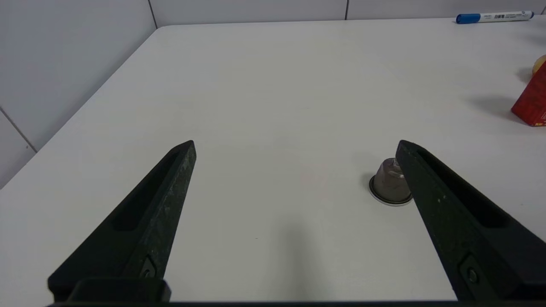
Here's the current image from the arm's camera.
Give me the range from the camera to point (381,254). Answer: 0.196 m
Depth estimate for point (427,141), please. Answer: 0.281 m
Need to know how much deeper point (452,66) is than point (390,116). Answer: 0.087 m
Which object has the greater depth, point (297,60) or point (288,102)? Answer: point (297,60)
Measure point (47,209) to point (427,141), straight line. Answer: 0.366 m
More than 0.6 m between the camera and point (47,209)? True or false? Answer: false
